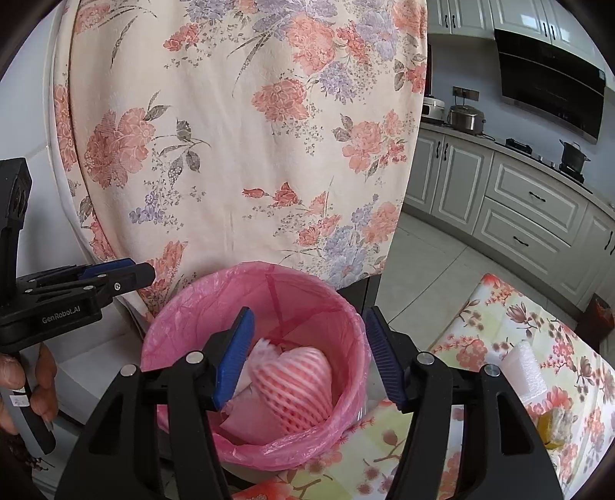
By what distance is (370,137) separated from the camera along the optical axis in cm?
42.4

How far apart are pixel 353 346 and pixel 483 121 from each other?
6.264ft

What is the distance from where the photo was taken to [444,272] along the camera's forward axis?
4.199 feet

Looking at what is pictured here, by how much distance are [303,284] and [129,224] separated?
0.756 feet

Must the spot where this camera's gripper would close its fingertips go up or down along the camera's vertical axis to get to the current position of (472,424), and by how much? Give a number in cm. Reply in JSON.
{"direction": "down", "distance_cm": 2.1}

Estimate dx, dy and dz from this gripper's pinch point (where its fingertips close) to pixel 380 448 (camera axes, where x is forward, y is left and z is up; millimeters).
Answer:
(48, -73, -166)

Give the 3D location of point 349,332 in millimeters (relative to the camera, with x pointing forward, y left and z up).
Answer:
(231, -42, -79)

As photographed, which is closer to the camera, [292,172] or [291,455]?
[291,455]

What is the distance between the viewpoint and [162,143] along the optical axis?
0.23 m

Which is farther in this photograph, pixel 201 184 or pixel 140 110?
pixel 201 184

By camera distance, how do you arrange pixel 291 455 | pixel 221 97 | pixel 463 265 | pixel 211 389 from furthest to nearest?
pixel 463 265 > pixel 221 97 > pixel 291 455 > pixel 211 389

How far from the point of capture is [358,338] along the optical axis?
213 millimetres

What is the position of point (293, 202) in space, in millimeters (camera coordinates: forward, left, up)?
(388, 25, 87)

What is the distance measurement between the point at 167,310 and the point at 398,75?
60.0cm

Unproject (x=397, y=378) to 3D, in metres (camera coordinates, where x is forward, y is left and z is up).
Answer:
(0.073, -0.032, -0.045)

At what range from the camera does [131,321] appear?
294mm

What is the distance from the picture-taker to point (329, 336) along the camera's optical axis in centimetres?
29.0

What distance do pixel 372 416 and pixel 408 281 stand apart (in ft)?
3.76

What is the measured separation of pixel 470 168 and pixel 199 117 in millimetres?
1623

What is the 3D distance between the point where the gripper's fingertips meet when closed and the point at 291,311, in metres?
0.21

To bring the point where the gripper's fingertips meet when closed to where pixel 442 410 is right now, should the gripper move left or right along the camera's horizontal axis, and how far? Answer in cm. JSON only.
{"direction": "right", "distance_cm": 3.8}

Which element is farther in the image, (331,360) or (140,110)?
(331,360)

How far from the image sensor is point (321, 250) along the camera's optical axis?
0.48m

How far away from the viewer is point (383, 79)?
36.1cm

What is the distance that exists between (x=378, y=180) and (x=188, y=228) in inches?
15.94

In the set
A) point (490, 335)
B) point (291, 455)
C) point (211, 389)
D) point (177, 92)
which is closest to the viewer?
point (211, 389)

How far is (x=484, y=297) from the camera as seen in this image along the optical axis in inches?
12.96
